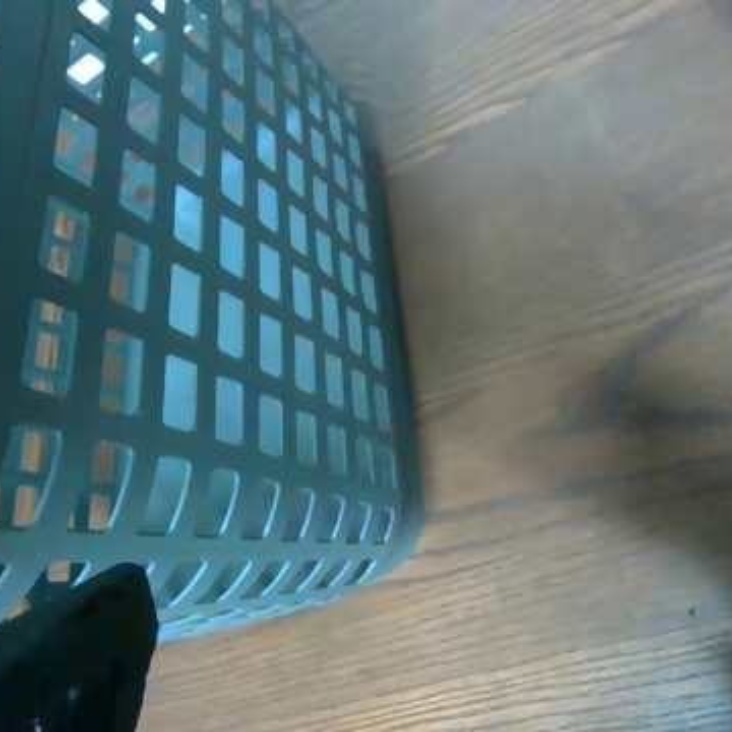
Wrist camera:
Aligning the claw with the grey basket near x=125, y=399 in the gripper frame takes 4 in to the left and 1 in down.
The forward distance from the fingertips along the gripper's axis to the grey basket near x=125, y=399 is 4 in.
